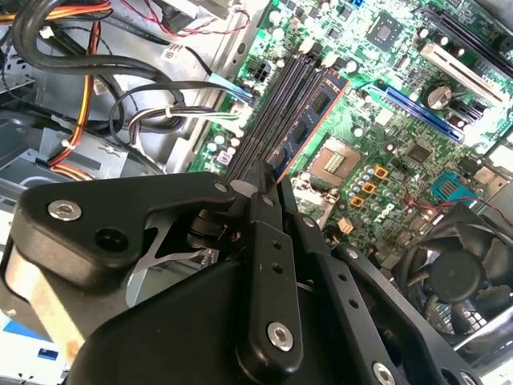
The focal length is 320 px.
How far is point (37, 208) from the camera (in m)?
0.065
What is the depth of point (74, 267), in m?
0.063
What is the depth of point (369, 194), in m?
0.322
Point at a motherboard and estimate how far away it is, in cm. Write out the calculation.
Location: (380, 107)
Edge pixels: (249, 50), (507, 173)
Apparent size = √((507 − 249)² + (173 − 50)²) = 286 px
True size ≈ 25.3 cm
Depth = focal length × true size / apparent size = 320 × 25.3 / 286 = 28.3 cm
